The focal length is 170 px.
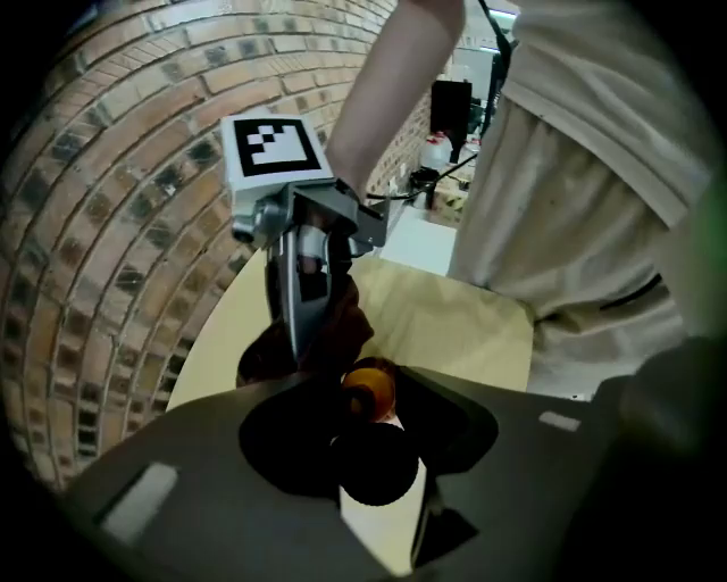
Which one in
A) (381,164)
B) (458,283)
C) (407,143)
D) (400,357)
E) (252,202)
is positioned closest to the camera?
(252,202)

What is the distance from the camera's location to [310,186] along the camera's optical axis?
9.8 cm

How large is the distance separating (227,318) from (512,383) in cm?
54.2

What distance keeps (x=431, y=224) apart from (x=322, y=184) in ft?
4.980

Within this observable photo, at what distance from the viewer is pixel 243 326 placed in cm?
29.9

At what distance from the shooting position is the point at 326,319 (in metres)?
0.124

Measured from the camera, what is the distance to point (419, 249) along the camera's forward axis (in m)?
1.298

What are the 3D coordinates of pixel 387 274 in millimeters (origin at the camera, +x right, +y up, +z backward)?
(40, 21, -309)

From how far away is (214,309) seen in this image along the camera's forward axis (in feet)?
1.094

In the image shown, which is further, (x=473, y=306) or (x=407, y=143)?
(x=407, y=143)

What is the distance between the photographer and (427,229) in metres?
1.389

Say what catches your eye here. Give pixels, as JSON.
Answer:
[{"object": "bottle", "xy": [372, 389]}]

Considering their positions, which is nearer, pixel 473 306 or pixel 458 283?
pixel 473 306

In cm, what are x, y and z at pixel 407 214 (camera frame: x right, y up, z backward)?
(38.5, 66.8, -150.3)

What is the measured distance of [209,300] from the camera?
0.321 meters

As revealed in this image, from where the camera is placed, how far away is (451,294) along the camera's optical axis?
27.2 cm

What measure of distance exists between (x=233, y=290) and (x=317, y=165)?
0.393 metres

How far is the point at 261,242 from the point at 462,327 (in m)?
0.285
